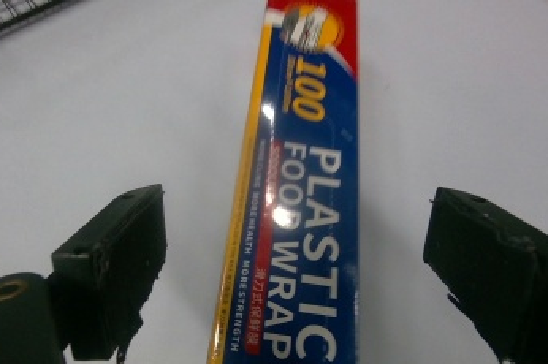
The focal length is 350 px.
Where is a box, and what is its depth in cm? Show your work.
Location: (298, 206)
Edge pixels: (236, 188), (358, 191)
Apparent span = √((358 − 236)² + (191 − 188)²) = 122 px
True span ≈ 5.2 cm
Depth = focal length × true span ÷ apparent span = 350 × 5.2 ÷ 122 = 14.9 cm
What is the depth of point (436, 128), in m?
0.23
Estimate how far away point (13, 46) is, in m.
0.23
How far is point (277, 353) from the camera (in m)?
0.12
